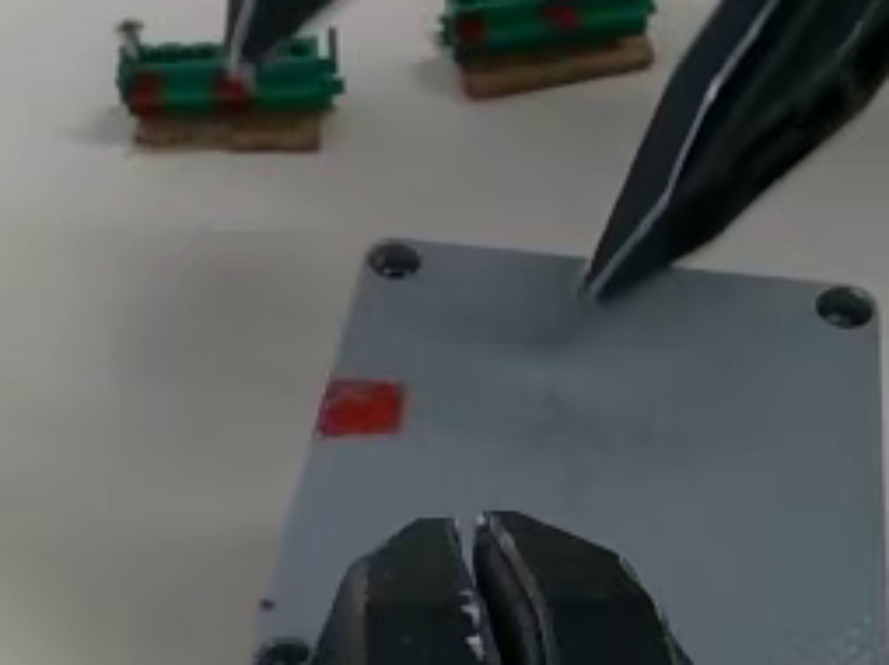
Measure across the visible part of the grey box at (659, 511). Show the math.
Real span ~ 6.6 cm
Opposite edges: (323, 411), (883, 579)
Span in the image = sqrt((883 - 323)**2 + (579 - 411)**2) = 585 px
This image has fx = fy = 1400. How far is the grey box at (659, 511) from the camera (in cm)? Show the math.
Distance from the camera = focal length * real span / span in the image = 1400 * 6.6 / 585 = 15.8 cm
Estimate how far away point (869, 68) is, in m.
0.16
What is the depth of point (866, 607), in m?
0.15
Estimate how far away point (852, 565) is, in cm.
15.1
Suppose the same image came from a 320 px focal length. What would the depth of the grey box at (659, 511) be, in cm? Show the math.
Distance from the camera = focal length * real span / span in the image = 320 * 6.6 / 585 = 3.6 cm
